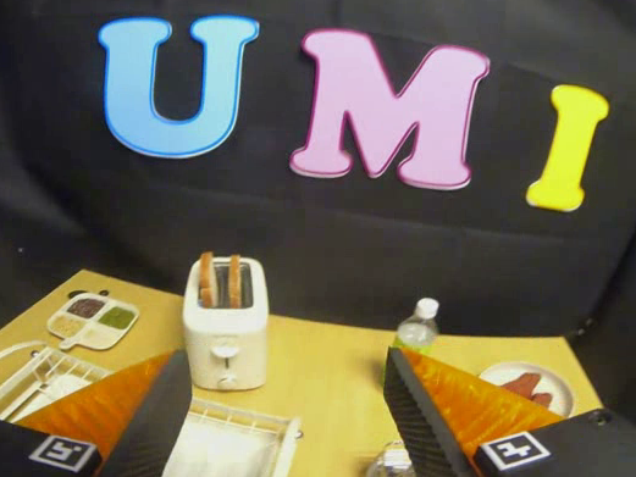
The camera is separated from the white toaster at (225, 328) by 51.6 cm.
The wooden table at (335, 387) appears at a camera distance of 61.6 cm.
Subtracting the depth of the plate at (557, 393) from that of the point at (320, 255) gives 23.3 cm.
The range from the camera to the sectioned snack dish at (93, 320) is 64.3 cm.
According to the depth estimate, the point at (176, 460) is 41.9 cm from the camera.
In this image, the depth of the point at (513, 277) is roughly 83.4 cm.
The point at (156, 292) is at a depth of 78.8 cm.
